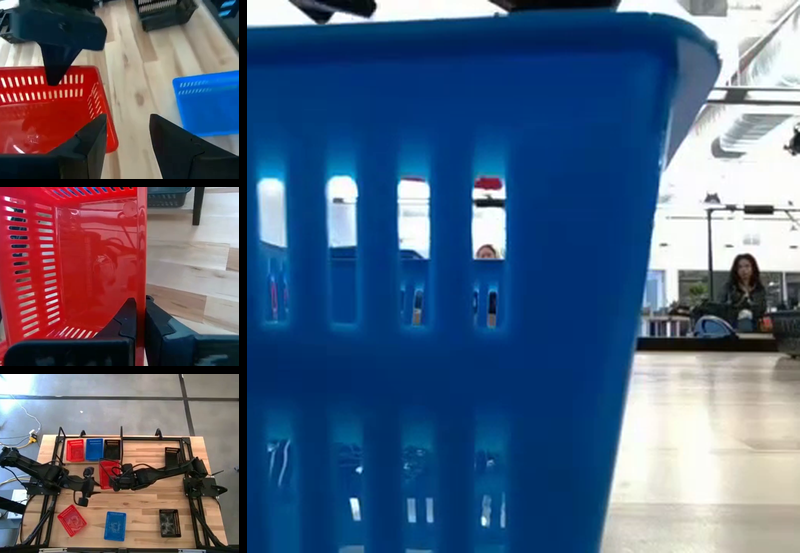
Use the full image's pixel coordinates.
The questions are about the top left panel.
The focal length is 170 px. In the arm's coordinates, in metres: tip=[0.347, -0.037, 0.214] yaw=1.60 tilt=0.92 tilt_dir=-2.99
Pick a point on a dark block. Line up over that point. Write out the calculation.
Dark block: pixel (56, 30)
Spot straight below the gripper: (143, 170)
Error right in the image ~ -0.060 m
Error up in the image ~ 0.081 m
Image right, in the arm's axes = (cos(yaw), sin(yaw)) = (cos(1.60), sin(1.60)) = (-0.029, 1.000)
Image up, in the arm's axes = (-sin(yaw), cos(yaw)) = (-1.000, -0.029)
Move = error right * image right + error up * image up = -0.060 * (-0.029, 1.000) + 0.081 * (-1.000, -0.029) = (-0.079, -0.062) m
Target = tip + move = (0.347, -0.037) + (-0.079, -0.062) = (0.268, -0.099) m
Length of the move = sqrt((-0.079)**2 + (-0.062)**2) = 0.100 m
Already lined up (within 0.02 m)? 0.100 >= 0.02, so no
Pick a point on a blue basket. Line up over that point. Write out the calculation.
Blue basket: pixel (227, 102)
Spot straight below the gripper: (143, 170)
Error right in the image ~ 0.184 m
Error up in the image ~ 0.121 m
Image right, in the arm's axes = (cos(yaw), sin(yaw)) = (cos(1.60), sin(1.60)) = (-0.029, 1.000)
Image up, in the arm's axes = (-sin(yaw), cos(yaw)) = (-1.000, -0.029)
Move = error right * image right + error up * image up = 0.184 * (-0.029, 1.000) + 0.121 * (-1.000, -0.029) = (-0.126, 0.180) m
Target = tip + move = (0.347, -0.037) + (-0.126, 0.180) = (0.221, 0.143) m
Length of the move = sqrt((-0.126)**2 + 0.180**2) = 0.220 m
Already lined up (within 0.02 m)? 0.220 >= 0.02, so no
